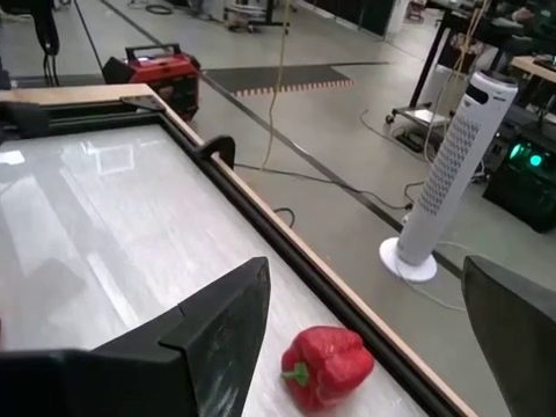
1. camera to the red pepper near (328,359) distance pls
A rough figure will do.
33 cm
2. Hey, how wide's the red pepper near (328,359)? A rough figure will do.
8 cm
